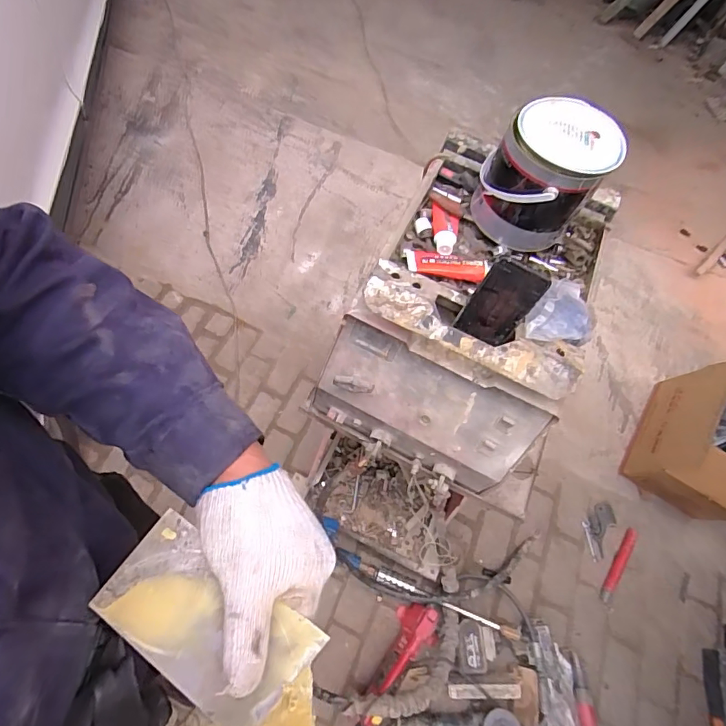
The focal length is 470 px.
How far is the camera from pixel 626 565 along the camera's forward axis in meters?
1.46

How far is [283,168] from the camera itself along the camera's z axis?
1.85 m

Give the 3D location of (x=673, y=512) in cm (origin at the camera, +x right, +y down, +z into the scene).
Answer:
(95.8, 45.4, 155.9)

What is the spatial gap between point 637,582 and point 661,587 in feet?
0.24

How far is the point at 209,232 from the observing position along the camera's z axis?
5.750 ft

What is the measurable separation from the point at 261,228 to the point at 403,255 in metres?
1.18

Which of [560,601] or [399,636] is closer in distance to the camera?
[399,636]

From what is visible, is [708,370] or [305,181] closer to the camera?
[708,370]

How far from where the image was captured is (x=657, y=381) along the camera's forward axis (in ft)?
5.49

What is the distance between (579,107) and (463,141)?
0.835ft

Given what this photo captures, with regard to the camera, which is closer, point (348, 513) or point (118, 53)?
point (348, 513)

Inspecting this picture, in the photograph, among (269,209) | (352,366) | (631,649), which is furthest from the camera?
(269,209)

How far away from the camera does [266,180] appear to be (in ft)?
6.03

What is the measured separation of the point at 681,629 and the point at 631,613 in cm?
15.1

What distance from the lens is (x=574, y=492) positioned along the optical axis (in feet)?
5.06

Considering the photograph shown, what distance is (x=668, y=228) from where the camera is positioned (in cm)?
181.4

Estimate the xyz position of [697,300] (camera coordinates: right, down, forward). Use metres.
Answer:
(1.168, -0.233, 1.724)

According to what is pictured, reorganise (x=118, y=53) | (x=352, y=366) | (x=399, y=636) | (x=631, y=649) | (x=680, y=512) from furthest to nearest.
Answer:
(x=118, y=53) → (x=680, y=512) → (x=631, y=649) → (x=399, y=636) → (x=352, y=366)

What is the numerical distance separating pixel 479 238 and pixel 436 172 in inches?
6.49

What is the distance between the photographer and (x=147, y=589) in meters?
0.31

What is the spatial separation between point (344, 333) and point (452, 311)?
17.2cm

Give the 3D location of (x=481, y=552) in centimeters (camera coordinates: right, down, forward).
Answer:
(33.9, 54.2, 142.6)

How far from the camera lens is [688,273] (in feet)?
5.74
